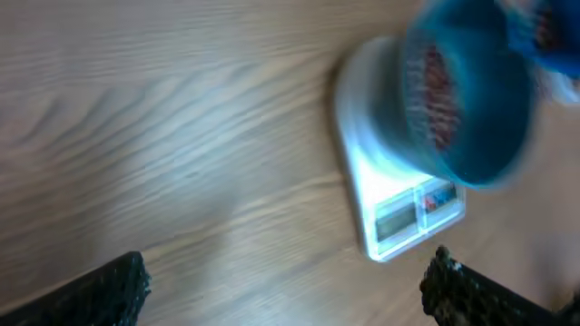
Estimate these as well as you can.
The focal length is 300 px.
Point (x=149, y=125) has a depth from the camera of 22.3 centimeters.
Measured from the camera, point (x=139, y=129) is 22.0 centimeters away.
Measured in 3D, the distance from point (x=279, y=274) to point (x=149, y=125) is 16.8 centimeters.
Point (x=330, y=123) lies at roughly 29.5 centimeters from the camera.
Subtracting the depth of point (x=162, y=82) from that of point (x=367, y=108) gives 4.0 centimeters.
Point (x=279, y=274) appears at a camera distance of 26.9 centimeters.
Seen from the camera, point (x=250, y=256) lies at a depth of 25.7 centimeters.
